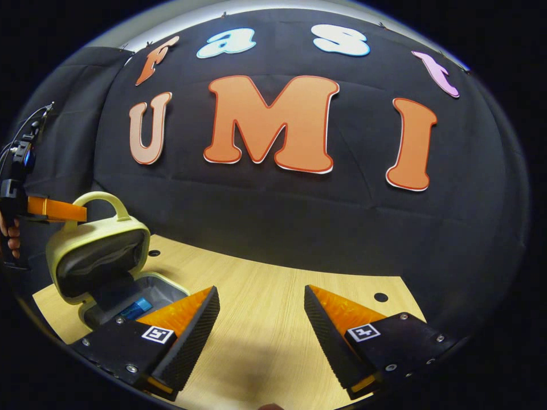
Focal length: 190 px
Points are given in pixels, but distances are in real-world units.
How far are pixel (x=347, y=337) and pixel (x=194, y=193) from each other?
Roughly 59.3 cm in a straight line.
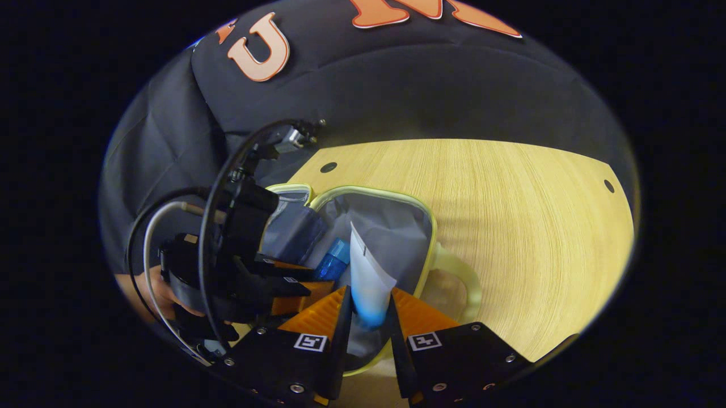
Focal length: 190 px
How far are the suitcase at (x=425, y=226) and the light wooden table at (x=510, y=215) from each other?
Roughly 17.4 cm in a straight line.
